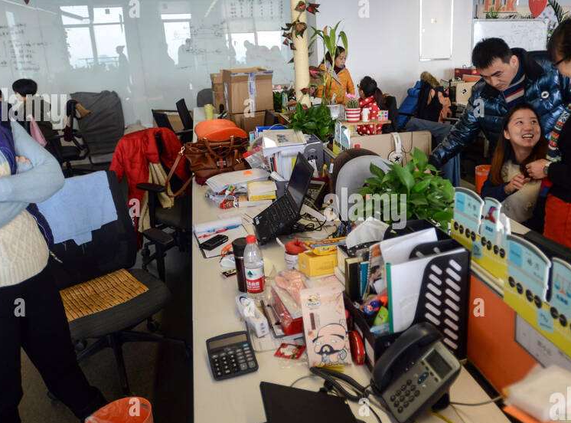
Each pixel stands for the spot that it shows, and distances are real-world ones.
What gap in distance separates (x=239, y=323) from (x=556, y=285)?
3.92ft

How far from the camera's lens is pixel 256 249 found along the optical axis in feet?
6.91

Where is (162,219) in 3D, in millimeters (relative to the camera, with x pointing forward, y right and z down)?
(3987, -873, 68)

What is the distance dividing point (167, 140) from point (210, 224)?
126cm

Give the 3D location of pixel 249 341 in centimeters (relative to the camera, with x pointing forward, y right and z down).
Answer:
(177, -12, 44)

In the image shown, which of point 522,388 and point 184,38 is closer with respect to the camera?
point 522,388

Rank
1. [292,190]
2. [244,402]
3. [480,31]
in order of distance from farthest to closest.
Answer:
[480,31]
[292,190]
[244,402]

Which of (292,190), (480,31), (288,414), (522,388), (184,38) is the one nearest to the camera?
(522,388)

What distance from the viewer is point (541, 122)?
2.71 m

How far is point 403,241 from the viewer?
150 centimetres

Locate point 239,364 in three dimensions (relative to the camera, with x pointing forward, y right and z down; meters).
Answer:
(1.66, -0.14, 0.48)

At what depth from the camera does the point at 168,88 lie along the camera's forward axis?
30.0 ft

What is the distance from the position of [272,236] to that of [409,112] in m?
5.66

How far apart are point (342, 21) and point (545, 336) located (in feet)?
28.9

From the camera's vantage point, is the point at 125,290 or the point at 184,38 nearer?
the point at 125,290

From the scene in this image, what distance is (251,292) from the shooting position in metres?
2.11

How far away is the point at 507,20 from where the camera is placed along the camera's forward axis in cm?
1229

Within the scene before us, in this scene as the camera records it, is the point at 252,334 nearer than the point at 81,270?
Yes

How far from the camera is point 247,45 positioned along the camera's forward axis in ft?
30.1

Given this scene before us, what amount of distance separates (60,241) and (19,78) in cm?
717

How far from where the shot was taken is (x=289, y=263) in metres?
2.19

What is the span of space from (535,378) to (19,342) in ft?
5.90

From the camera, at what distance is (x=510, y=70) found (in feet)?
8.99
